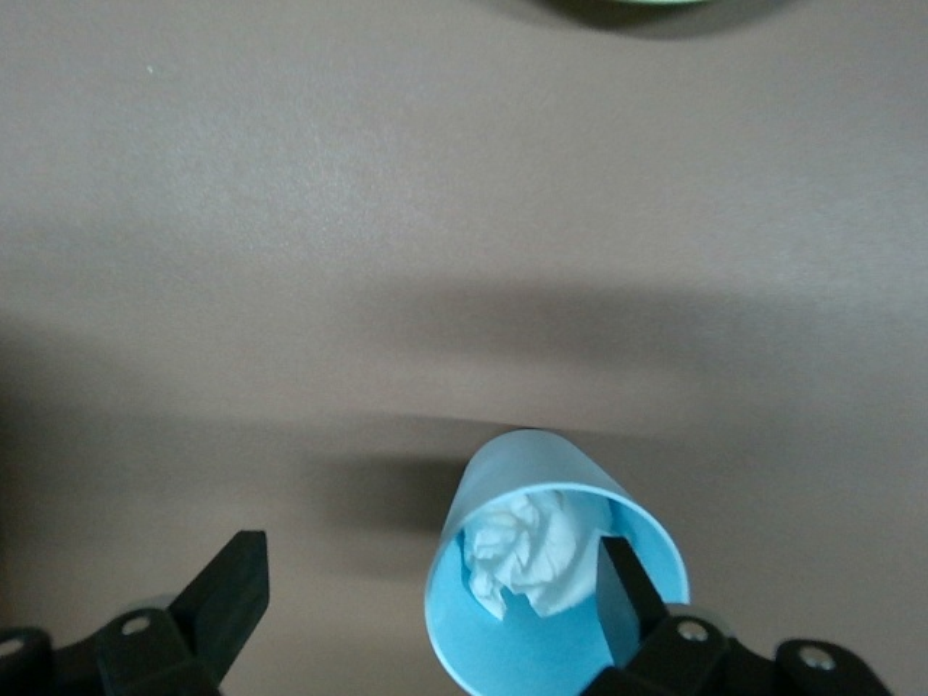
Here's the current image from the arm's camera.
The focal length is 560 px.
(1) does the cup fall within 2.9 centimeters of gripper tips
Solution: nope
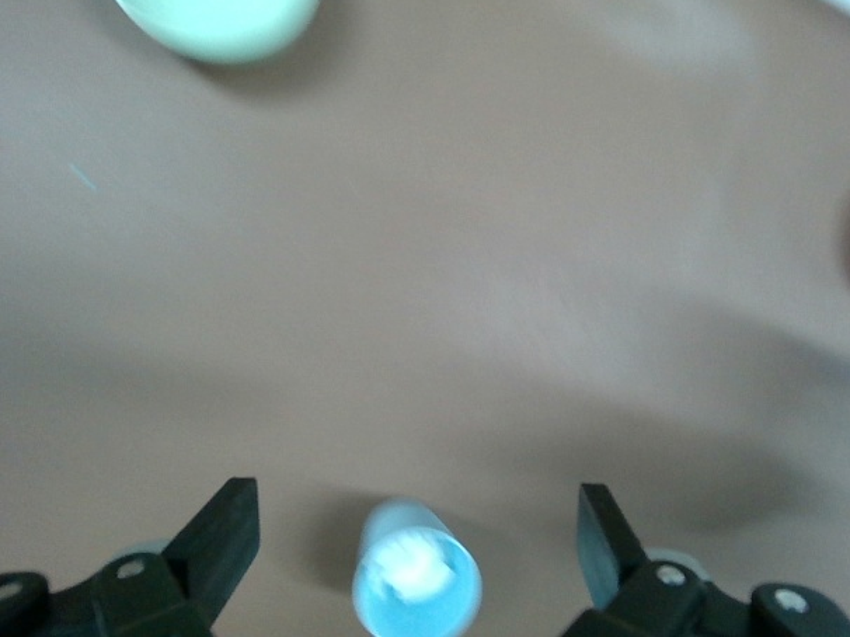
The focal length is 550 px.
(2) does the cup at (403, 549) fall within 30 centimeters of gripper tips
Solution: yep
